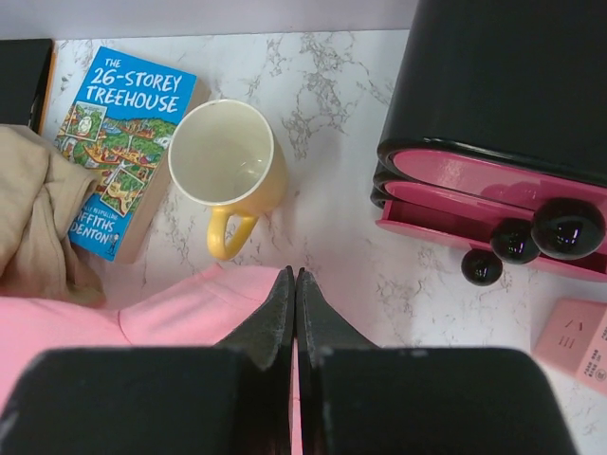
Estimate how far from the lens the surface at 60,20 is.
Close to 0.390 m.
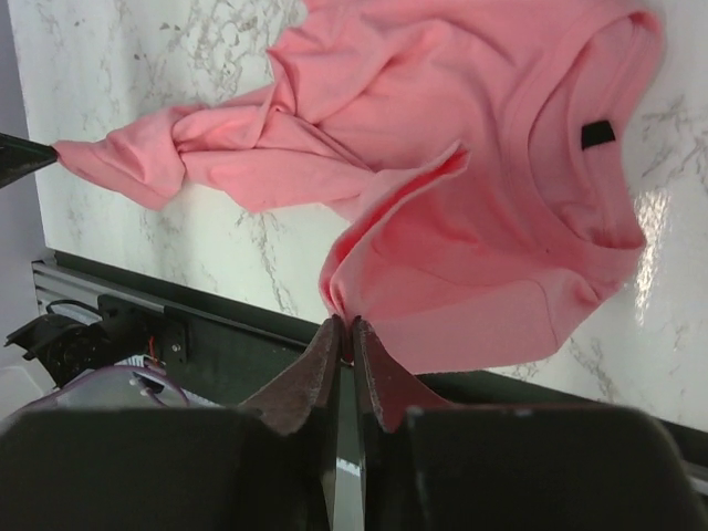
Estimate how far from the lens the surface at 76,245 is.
Close to 0.684 m.
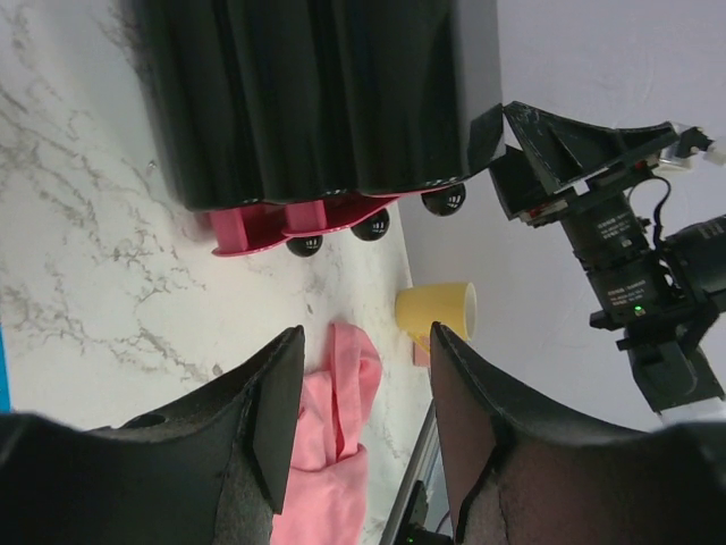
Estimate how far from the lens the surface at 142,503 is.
Close to 0.051 m.
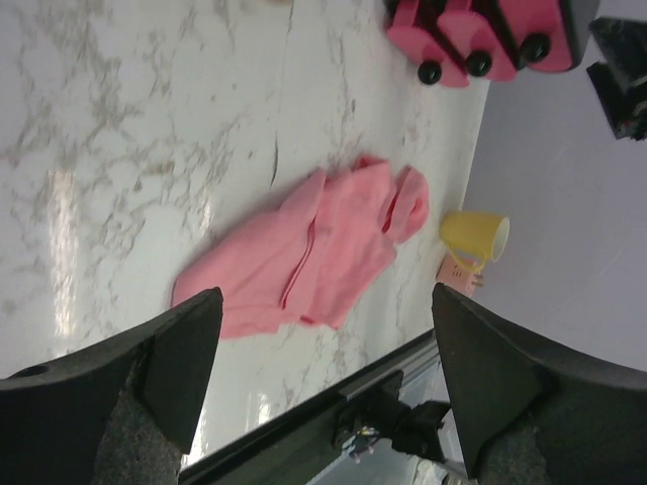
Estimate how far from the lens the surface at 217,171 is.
Close to 0.335 m.
